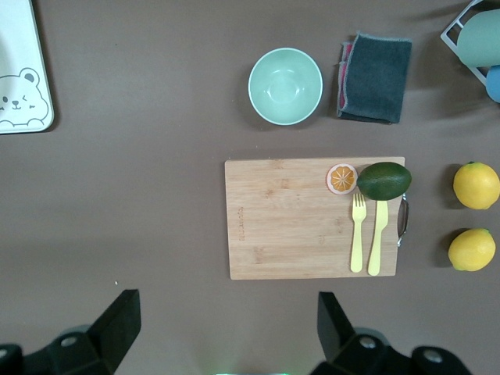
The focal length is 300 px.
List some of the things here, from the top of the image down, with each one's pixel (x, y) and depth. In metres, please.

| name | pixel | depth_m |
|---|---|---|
| dark teal cloth | [375, 78] | 0.512 |
| mint green bowl | [285, 86] | 0.524 |
| white bear tray | [26, 105] | 0.548 |
| orange slice | [341, 179] | 0.550 |
| green avocado | [381, 180] | 0.497 |
| yellow lemon | [476, 185] | 0.518 |
| yellow fork | [358, 204] | 0.556 |
| yellow knife | [381, 219] | 0.567 |
| wooden cutting board | [284, 221] | 0.573 |
| yellow lemon | [473, 249] | 0.538 |

